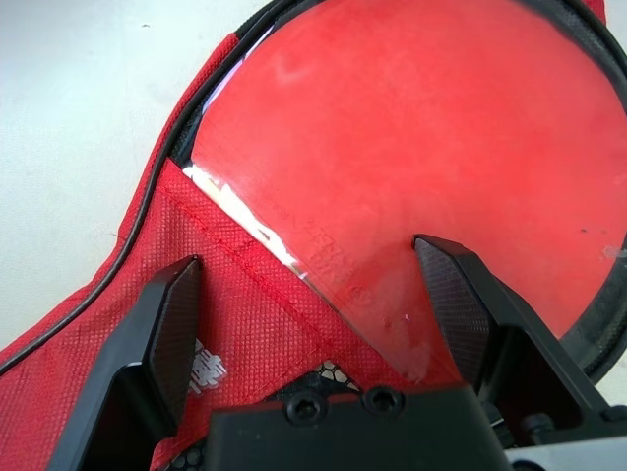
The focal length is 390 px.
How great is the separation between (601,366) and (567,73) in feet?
0.325

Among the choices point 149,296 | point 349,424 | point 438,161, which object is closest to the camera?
point 349,424

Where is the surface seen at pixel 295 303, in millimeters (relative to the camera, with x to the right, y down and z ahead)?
(-5, 21, 117)

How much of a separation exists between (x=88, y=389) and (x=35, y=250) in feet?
0.256

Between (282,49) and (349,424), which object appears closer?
(349,424)

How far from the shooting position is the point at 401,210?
12.6cm

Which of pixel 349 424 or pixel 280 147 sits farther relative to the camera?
pixel 280 147

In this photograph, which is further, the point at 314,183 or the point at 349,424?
the point at 314,183

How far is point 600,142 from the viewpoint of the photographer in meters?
0.129

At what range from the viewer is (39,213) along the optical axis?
12.9 cm

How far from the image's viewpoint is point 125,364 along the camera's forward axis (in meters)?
0.076

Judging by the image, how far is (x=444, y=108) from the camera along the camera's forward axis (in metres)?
0.132

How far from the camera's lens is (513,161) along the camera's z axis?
0.129 metres

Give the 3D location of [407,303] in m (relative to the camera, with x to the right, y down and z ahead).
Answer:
(0.029, 0.021, 0.122)

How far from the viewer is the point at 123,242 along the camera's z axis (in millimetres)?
125

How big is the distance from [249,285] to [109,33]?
0.363 feet

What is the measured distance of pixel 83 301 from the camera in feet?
0.398

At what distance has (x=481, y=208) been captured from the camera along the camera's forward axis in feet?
0.416

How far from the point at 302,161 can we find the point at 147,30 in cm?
8.2

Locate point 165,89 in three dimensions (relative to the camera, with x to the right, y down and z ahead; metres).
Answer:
(-0.054, -0.053, 0.140)

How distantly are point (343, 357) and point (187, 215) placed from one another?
0.064 metres

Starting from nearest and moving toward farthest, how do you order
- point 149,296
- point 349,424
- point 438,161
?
point 349,424, point 149,296, point 438,161
